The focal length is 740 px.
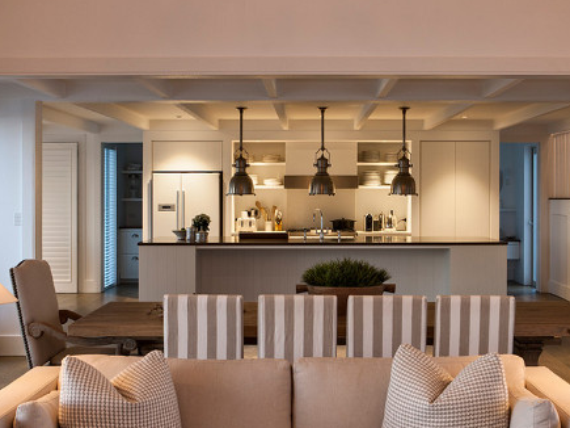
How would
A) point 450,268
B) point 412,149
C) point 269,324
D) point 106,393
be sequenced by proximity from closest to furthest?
point 106,393 → point 269,324 → point 450,268 → point 412,149

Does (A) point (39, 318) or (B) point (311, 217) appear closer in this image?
(A) point (39, 318)

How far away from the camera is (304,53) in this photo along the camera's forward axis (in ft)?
17.0

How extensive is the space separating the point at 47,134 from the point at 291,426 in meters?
9.30

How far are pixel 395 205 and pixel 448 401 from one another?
8.09 meters

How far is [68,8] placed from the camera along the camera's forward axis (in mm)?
5290

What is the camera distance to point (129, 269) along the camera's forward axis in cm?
1252

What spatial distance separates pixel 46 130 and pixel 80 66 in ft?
20.1

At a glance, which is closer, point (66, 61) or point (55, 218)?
point (66, 61)

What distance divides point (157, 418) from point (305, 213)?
8111 mm

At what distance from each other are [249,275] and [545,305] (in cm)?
360

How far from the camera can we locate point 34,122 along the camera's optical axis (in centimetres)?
694

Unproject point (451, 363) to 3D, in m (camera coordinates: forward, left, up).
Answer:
(3.05, -0.69, -0.61)

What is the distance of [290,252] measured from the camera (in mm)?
7703

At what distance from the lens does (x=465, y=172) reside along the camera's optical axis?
10.2 m

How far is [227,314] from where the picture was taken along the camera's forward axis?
12.4 ft

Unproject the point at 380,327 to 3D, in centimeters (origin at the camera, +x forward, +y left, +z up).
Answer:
(371, -48, -57)

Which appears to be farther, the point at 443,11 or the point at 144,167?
the point at 144,167

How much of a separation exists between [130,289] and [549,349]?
22.5ft

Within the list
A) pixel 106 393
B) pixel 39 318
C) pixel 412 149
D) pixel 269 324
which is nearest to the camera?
pixel 106 393

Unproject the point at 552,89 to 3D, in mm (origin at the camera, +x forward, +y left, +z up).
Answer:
(6859, -2531, 1173)

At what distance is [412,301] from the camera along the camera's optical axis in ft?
12.1

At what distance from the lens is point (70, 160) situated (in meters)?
11.4
